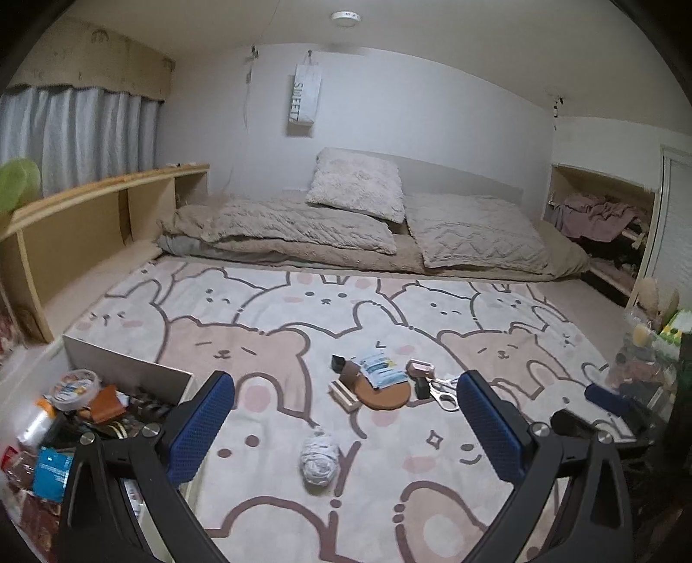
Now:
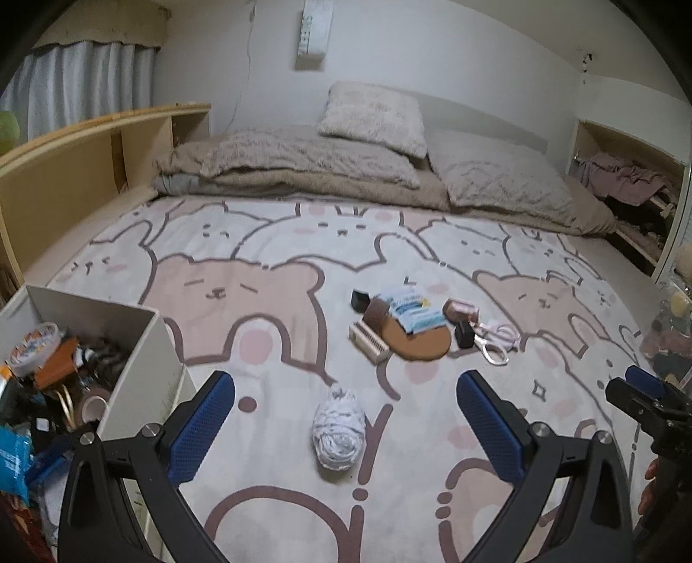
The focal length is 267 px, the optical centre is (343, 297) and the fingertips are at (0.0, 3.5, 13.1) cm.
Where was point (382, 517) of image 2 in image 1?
[351, 520]
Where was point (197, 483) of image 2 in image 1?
[216, 494]
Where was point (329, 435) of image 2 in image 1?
[312, 460]
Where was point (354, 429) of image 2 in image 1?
[329, 456]
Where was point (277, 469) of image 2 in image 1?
[275, 485]
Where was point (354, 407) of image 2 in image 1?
[331, 441]
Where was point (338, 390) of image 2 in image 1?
[319, 430]
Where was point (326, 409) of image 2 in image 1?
[310, 443]
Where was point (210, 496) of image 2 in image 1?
[226, 504]
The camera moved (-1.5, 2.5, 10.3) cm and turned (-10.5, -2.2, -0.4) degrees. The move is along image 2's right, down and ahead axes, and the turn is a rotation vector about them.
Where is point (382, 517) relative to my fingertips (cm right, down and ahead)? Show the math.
Same point in image 1: (351, 520)
Lens distortion: too large to triangulate
Depth ≈ 16.4 cm
Right of the camera ≈ 3.2 cm
Down from the camera ≈ 18.3 cm
From the fingertips = (right, down, depth) − fingertips = (3.2, 18.3, 16.4) − (0.0, 3.5, 13.1) = (3.2, 14.8, 3.3) cm
Is that point where the fingertips would close? no
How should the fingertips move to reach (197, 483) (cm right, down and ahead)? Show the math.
Same point in image 1: (216, 494)
Lens distortion: too large to triangulate
Depth ≈ 16.4 cm
Right of the camera ≈ -12.7 cm
Down from the camera ≈ 16.3 cm
From the fingertips = (right, down, depth) − fingertips = (-12.7, 16.3, 16.4) − (0.0, 3.5, 13.1) = (-12.7, 12.8, 3.3) cm
Is that point where the fingertips would close? no
